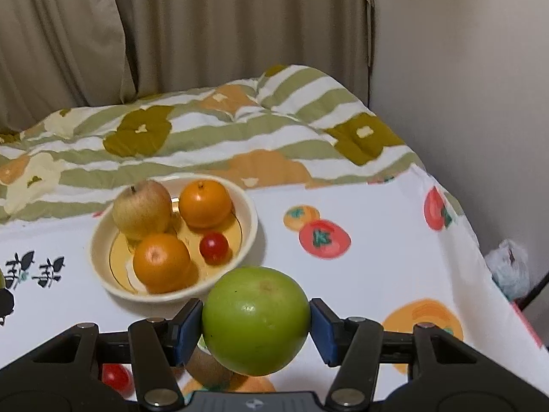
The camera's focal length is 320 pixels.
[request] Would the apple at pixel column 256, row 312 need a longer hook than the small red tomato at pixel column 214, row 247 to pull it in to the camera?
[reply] no
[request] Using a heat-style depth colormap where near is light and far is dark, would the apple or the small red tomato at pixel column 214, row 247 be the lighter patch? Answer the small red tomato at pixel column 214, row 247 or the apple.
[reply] the apple
